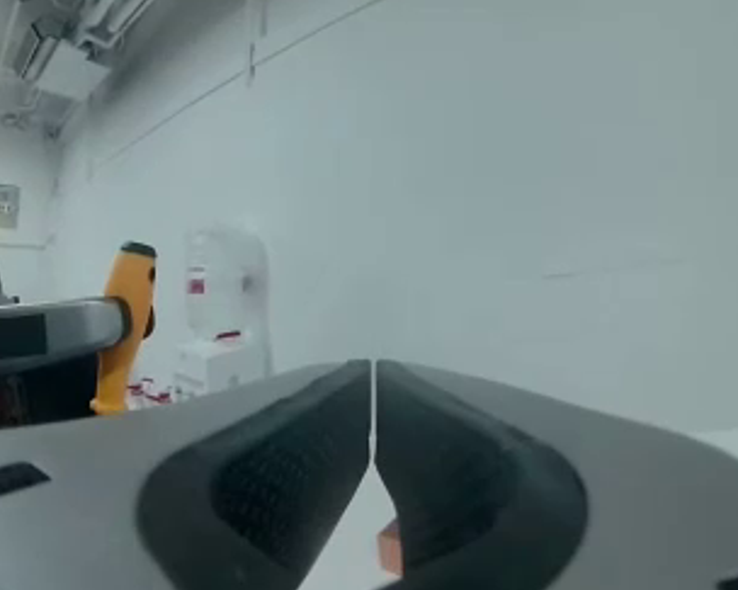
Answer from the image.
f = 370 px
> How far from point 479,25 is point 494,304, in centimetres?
Around 86.6 cm
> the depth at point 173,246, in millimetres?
Around 2006 mm
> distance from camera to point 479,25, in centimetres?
Around 90.4 cm
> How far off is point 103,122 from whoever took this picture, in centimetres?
Around 290.0 cm
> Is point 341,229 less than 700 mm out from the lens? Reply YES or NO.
NO
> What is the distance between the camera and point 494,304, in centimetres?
Around 101.6 cm
